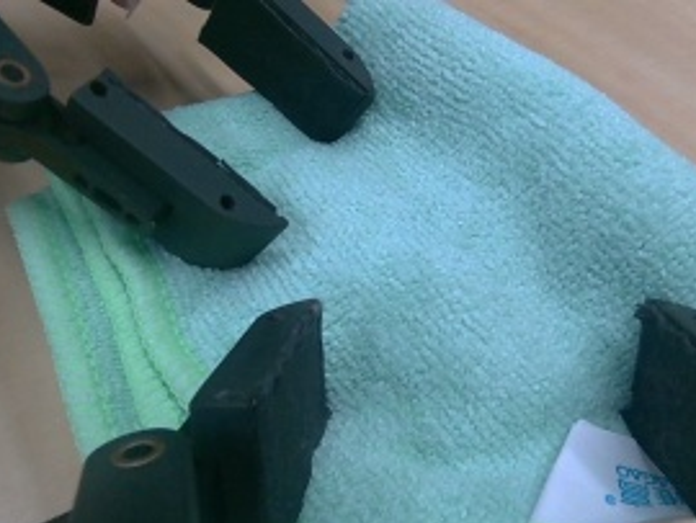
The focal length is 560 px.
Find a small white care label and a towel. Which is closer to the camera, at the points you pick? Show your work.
Small white care label: pixel (609, 495), depth ≈ 8.1 cm
Towel: pixel (498, 212), depth ≈ 10.9 cm
Compare the depths: 8.1 < 10.9
Closer to the camera: small white care label
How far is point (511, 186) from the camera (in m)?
0.108
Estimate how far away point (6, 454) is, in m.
0.110
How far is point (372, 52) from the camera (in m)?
0.128
